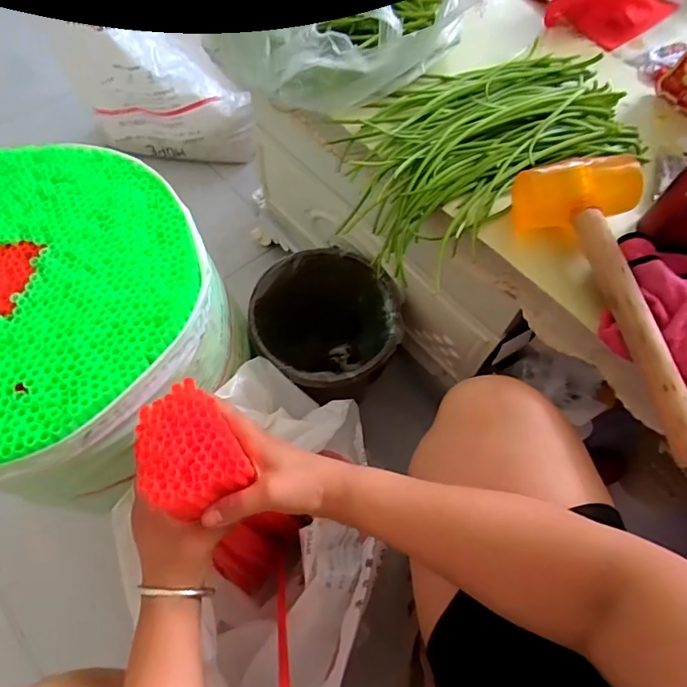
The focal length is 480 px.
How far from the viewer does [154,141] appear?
45.96 inches

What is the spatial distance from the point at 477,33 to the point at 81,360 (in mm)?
714

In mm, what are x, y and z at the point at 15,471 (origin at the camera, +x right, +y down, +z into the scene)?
(-256, 100, 376)

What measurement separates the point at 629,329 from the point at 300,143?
1.898ft

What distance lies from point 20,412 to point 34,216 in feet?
0.700

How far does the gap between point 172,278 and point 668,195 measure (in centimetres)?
49.5

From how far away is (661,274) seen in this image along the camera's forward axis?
451 mm

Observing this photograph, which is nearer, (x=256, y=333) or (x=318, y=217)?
(x=256, y=333)

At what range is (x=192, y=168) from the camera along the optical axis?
47.41 inches

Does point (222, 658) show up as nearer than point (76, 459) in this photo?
No

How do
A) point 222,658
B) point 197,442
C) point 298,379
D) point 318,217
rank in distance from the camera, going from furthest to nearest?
point 318,217, point 298,379, point 222,658, point 197,442

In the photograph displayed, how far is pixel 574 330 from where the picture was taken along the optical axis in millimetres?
480

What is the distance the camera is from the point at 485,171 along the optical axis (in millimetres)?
529

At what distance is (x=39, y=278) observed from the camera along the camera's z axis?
0.438 meters

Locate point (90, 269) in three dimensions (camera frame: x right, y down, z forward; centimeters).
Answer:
(-23.4, -6.9, 44.4)

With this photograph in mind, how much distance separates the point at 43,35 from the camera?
5.651ft

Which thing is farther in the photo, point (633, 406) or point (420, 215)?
point (420, 215)

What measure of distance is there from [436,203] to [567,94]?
0.735 ft

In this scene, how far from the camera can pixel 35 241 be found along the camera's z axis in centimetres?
46.1

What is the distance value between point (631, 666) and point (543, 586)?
2.33 inches

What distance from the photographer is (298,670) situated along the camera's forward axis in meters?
0.464

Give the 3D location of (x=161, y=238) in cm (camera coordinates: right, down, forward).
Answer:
(-17.8, -10.2, 47.1)

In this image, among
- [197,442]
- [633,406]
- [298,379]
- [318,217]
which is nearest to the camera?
[197,442]
